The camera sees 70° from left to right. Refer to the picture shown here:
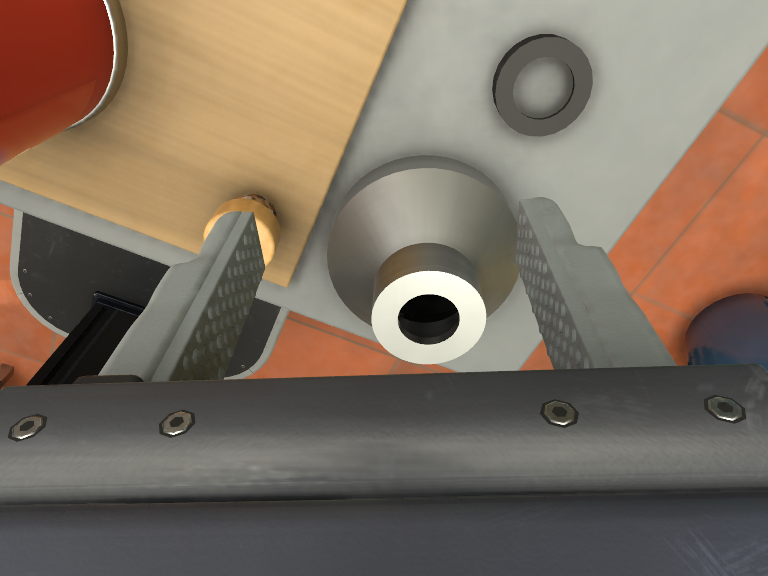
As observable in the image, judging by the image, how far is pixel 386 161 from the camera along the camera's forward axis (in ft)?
1.07

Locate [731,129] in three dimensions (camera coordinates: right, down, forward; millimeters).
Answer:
(662, -302, 1039)

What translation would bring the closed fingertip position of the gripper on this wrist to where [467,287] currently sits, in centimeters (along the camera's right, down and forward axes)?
(4.1, 1.6, 11.0)

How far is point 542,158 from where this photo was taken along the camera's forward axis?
32.3cm

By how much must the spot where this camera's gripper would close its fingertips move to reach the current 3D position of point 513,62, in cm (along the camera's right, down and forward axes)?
(6.7, -10.1, 12.0)

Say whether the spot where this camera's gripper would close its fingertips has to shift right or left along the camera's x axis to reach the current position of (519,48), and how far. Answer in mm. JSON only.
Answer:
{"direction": "right", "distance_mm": 69}

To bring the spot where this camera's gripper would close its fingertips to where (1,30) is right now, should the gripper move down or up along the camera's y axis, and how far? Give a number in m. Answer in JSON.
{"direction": "up", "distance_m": 0.076}

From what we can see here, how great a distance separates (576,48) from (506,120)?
0.05 metres

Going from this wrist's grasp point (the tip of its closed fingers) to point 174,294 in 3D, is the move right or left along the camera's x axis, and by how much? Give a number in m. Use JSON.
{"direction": "left", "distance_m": 0.048}

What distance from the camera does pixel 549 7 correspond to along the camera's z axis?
0.28 meters

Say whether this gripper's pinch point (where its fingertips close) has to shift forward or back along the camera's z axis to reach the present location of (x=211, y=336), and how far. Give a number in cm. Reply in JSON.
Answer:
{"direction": "back", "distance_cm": 4.1}

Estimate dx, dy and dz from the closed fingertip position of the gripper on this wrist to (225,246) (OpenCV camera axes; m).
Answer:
(-0.042, 0.005, -0.021)

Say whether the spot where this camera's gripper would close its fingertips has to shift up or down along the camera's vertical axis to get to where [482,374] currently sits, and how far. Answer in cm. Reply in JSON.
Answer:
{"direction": "down", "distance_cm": 2.8}

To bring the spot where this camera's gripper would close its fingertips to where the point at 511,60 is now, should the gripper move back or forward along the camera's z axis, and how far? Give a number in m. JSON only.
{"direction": "forward", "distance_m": 0.120}

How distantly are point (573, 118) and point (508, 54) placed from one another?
50mm

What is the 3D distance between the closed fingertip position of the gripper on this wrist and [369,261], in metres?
0.14

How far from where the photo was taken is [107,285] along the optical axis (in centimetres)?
96.2

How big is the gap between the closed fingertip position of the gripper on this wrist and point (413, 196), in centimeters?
14.3

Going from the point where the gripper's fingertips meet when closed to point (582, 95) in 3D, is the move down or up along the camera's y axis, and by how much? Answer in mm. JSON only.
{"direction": "up", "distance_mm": 87}
